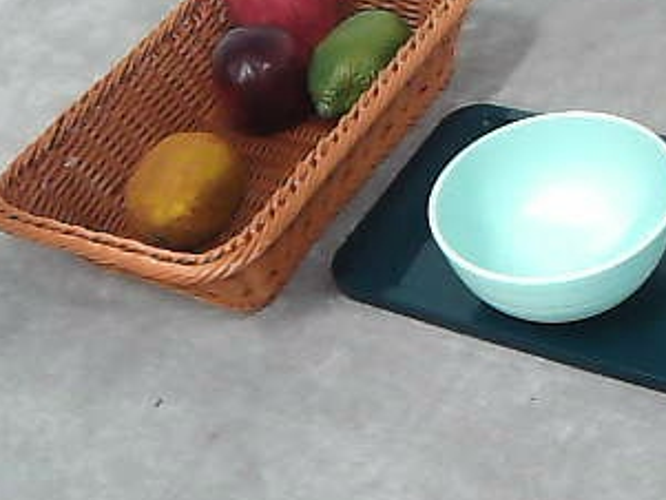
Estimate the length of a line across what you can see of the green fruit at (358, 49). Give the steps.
Physical size ~ 7.4 cm
Opposite edges: (312, 104), (391, 11)
Size in pixels = sqrt((391 - 312)**2 + (104 - 11)**2) = 122 px
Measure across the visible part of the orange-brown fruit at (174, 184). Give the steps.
Physical size ~ 5.8 cm
Opposite edges: (137, 166), (232, 213)
Size in pixels = sqrt((232 - 137)**2 + (213 - 166)**2) = 106 px
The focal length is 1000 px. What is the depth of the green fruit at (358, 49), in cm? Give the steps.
Distance from the camera = focal length * physical size / size in pixels = 1000 * 7.4 / 122 = 60.7 cm
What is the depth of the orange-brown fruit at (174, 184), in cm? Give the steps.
Distance from the camera = focal length * physical size / size in pixels = 1000 * 5.8 / 106 = 54.7 cm
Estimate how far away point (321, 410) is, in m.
0.493
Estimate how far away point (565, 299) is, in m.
0.447
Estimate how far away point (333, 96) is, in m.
0.584
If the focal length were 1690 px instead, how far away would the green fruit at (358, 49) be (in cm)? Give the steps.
Distance from the camera = focal length * physical size / size in pixels = 1690 * 7.4 / 122 = 102.5 cm
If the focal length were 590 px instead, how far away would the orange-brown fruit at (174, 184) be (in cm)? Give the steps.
Distance from the camera = focal length * physical size / size in pixels = 590 * 5.8 / 106 = 32.3 cm
